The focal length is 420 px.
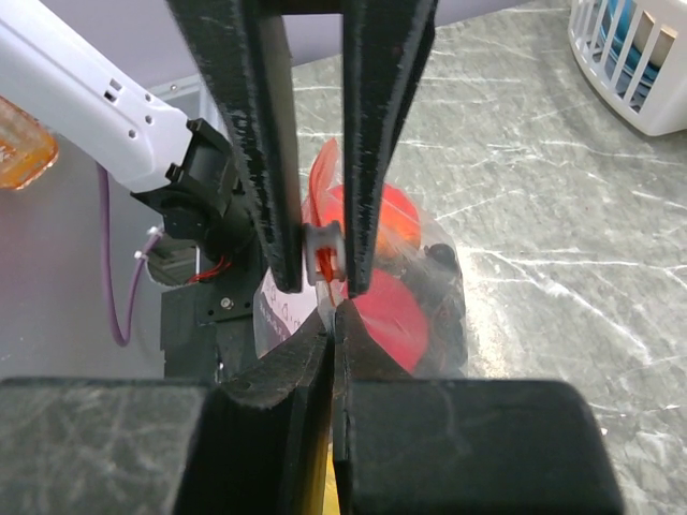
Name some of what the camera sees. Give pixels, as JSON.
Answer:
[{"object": "white zip slider", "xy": [323, 258]}]

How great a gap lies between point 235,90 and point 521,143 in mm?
448

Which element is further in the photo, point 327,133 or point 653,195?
point 327,133

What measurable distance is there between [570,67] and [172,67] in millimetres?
535

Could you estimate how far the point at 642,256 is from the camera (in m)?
0.383

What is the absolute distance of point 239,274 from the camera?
446 mm

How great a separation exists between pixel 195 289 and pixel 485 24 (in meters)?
0.494

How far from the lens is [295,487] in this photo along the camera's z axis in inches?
2.57

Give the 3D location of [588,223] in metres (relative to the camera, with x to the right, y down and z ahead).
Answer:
(0.230, -0.031, 0.407)

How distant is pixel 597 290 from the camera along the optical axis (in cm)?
37.8

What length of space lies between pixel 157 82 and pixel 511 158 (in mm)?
518

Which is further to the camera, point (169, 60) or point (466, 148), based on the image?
point (169, 60)

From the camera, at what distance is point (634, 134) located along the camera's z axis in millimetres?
438

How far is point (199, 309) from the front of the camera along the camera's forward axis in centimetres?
43.9

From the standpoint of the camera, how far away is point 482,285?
1.316 ft

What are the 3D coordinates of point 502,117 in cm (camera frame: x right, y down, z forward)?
(17.3, -15.8, 48.1)

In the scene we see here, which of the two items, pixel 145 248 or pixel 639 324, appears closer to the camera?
pixel 639 324

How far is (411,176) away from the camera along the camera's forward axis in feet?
1.544
